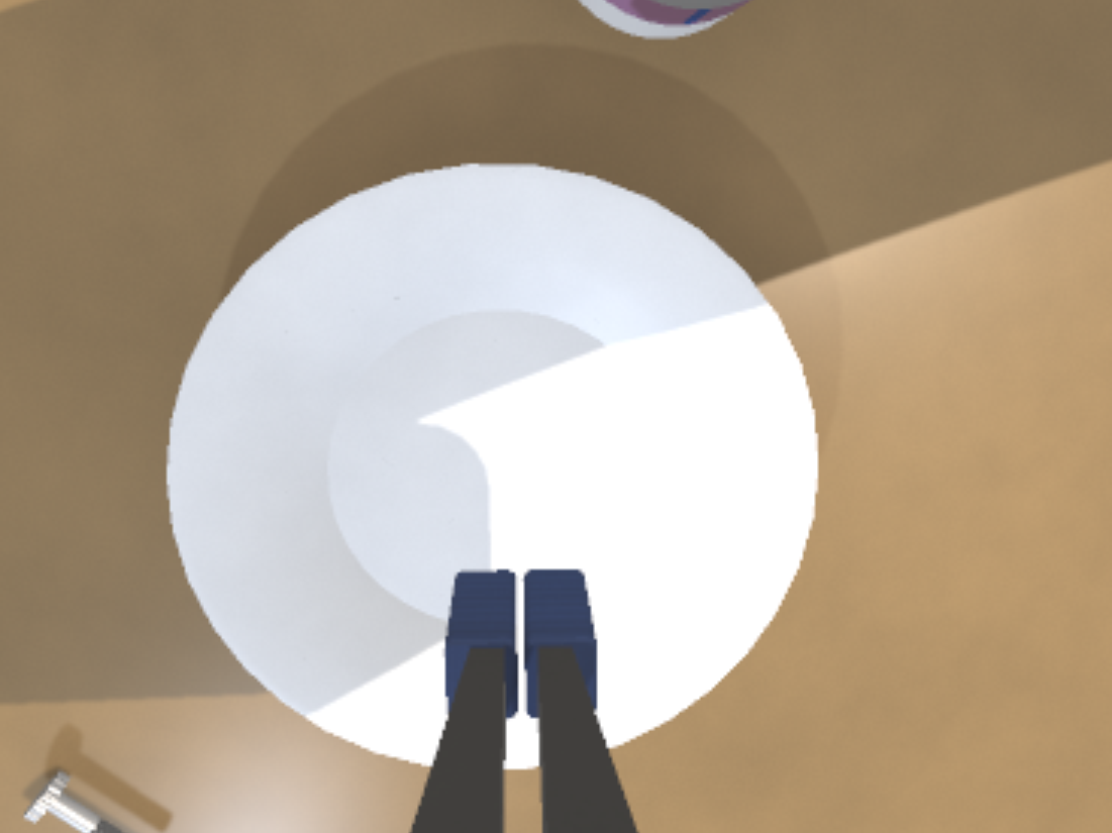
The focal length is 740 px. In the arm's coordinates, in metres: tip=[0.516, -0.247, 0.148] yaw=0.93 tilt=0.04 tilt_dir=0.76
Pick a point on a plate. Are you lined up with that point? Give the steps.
Plate: at (489, 443)
Where the gripper would land: (506, 439)
Offset right in the picture ≈ -0.004 m
Offset up in the picture ≈ -0.001 m
Picture right, in the arm's axes = (cos(yaw), sin(yaw)) = (cos(0.93), sin(0.93)) = (0.598, 0.802)
Picture up, in the arm's axes = (-sin(yaw), cos(yaw)) = (-0.802, 0.598)
Move = offset right × picture right + offset up × picture up = -0.004 × (0.598, 0.802) + (-0.001) × (-0.802, 0.598) = (-0.002, -0.004) m
New position = tip + move = (0.516, -0.247) + (-0.002, -0.004) = (0.514, -0.251) m
Length of the move = √((-0.002)² + (-0.004)²) = 0.004 m
Lined up (within 0.02 m)? 0.004 < 0.02, so yes
